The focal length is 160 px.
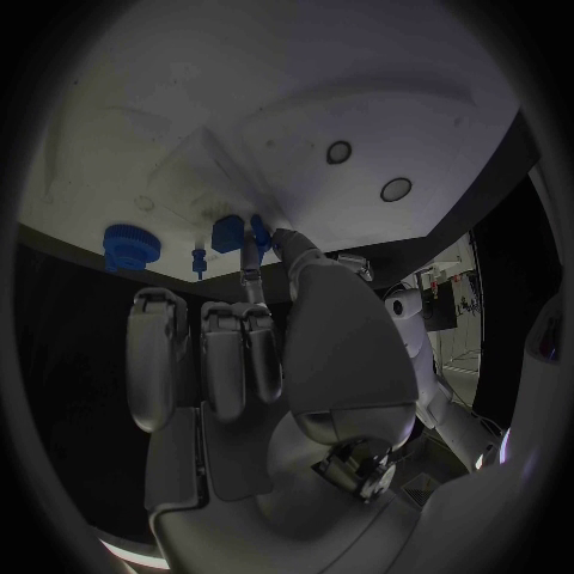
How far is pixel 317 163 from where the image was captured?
0.236 feet

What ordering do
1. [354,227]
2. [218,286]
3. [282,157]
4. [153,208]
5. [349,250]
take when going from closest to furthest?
1. [282,157]
2. [153,208]
3. [354,227]
4. [349,250]
5. [218,286]

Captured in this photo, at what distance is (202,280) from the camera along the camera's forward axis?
0.277 meters

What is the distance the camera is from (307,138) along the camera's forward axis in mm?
59

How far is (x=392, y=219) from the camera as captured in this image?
0.118m

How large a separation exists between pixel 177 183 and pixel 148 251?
0.289 feet

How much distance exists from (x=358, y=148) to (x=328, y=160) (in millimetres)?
16

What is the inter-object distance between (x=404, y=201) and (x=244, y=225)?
0.406 ft

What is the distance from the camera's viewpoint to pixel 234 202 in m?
0.094

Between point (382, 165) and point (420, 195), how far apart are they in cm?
4.9

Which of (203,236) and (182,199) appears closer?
(182,199)

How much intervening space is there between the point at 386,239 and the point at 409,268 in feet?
0.700

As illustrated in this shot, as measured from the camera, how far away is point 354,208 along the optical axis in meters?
0.107

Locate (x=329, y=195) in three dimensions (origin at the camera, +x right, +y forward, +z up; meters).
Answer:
(0.030, 0.095, 0.046)

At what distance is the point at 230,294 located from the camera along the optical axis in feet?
1.381

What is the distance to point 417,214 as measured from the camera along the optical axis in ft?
0.356

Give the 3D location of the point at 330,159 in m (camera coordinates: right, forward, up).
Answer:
(0.024, 0.069, 0.051)

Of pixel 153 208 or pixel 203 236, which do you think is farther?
pixel 203 236

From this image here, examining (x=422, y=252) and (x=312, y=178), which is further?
(x=422, y=252)

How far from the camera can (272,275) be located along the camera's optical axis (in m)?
0.283

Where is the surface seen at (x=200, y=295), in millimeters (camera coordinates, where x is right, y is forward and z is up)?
(-238, 424, -24)

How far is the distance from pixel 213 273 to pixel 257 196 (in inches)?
6.54

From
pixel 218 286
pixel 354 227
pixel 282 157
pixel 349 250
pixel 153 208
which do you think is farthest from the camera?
pixel 218 286
